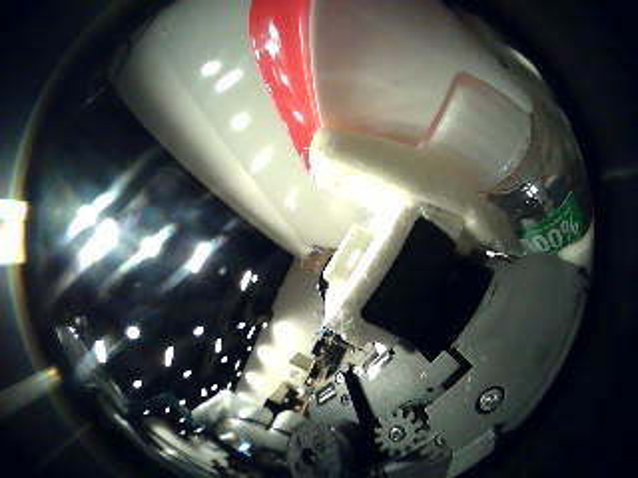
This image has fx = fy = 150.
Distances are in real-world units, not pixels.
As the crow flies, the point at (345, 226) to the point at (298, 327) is 204 inches.
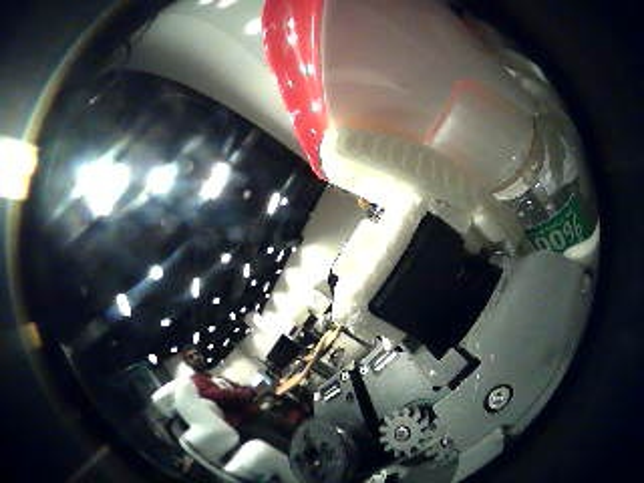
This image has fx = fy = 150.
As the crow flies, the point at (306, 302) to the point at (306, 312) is 16 inches.
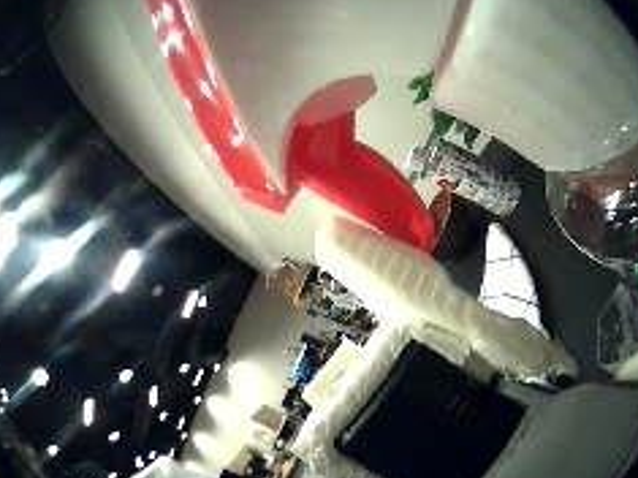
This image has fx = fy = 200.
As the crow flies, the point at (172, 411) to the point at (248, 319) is 139 inches.
